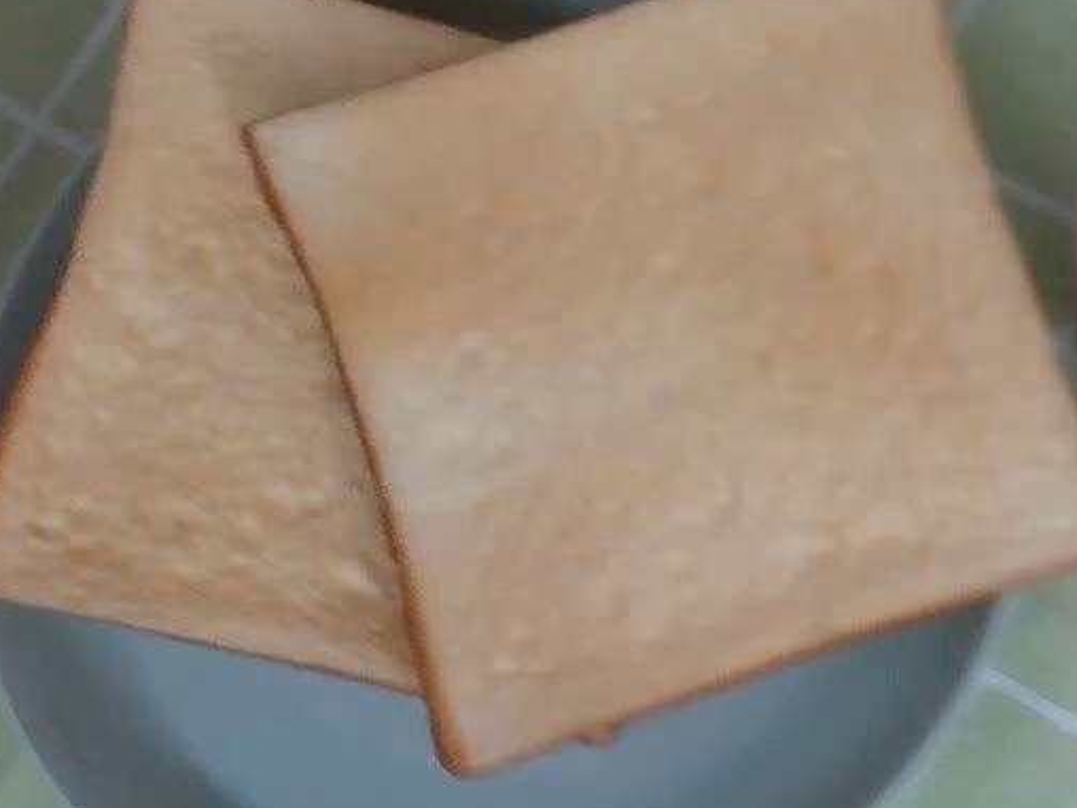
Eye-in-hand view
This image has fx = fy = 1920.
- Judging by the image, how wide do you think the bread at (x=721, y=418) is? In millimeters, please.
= 108
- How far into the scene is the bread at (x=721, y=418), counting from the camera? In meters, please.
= 0.308
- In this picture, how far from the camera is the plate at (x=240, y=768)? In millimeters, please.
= 349
